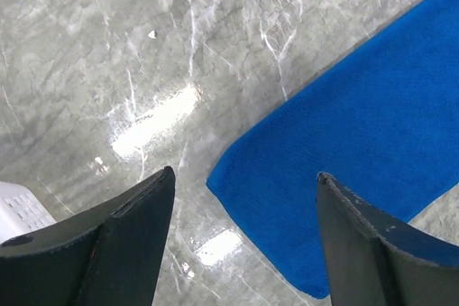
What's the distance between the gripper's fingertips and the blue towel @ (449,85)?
about 23.8 centimeters
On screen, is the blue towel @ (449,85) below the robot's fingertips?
no
